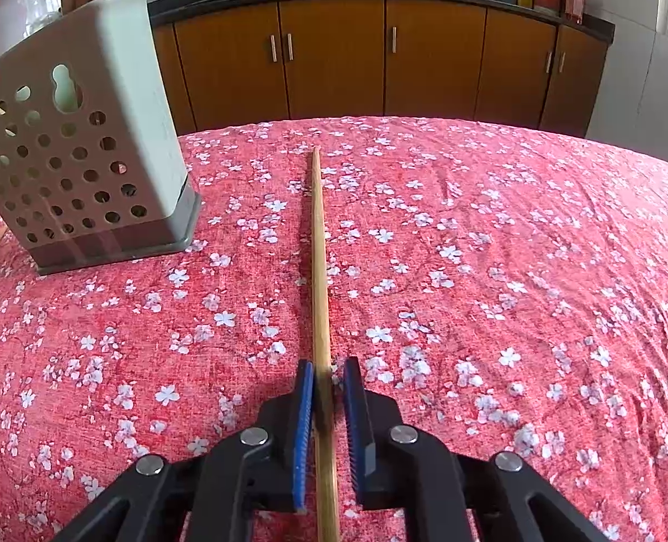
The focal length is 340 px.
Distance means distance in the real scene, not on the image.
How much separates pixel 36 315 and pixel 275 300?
16.0 cm

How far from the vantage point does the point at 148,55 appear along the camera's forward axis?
127 mm

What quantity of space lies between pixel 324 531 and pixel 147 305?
5.25 inches

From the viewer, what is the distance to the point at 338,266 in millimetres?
171

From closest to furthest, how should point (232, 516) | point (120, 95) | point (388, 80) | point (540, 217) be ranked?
1. point (232, 516)
2. point (120, 95)
3. point (540, 217)
4. point (388, 80)

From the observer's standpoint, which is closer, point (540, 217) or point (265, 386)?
point (265, 386)

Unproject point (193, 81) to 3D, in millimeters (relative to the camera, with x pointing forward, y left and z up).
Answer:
(1069, 525, 723)

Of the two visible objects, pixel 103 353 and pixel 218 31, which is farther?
pixel 218 31

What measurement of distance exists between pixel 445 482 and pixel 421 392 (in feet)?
0.224

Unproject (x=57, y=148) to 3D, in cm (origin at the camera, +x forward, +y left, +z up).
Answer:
(11.9, 13.6, 6.3)

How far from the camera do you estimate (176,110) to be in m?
1.141

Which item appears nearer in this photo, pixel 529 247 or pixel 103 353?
pixel 103 353

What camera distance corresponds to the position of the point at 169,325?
5.80 inches

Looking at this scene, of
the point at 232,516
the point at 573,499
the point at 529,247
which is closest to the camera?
the point at 232,516

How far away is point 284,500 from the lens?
59 millimetres

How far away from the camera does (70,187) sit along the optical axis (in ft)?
0.452

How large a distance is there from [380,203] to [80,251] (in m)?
0.192

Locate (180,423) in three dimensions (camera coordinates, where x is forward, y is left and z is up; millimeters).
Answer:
(115, 60, -60)

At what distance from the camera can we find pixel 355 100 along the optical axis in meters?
1.233

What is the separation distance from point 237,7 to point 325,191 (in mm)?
1149

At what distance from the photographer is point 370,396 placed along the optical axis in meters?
0.095

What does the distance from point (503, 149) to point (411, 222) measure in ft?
0.500

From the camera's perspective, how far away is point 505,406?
116 millimetres
